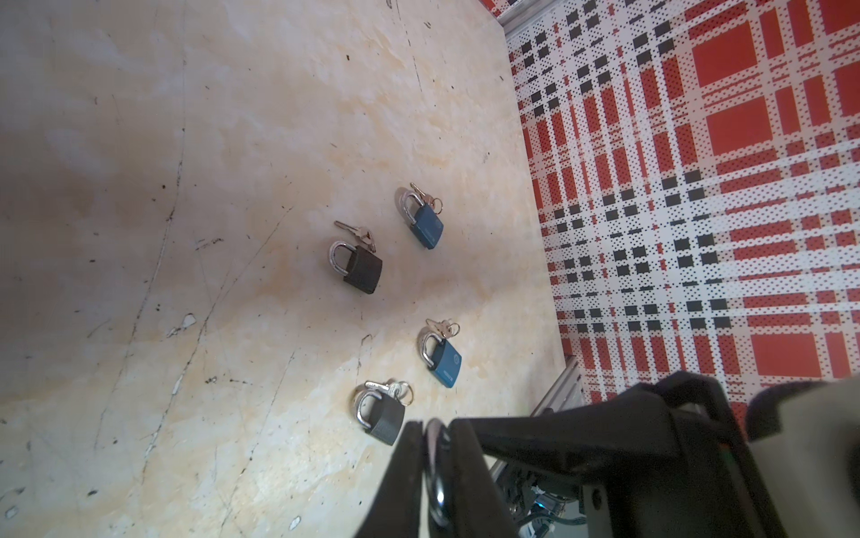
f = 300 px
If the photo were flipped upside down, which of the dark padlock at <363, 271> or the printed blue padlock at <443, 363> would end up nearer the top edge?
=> the printed blue padlock
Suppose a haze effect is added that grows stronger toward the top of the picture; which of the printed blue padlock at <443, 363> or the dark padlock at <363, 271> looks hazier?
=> the dark padlock
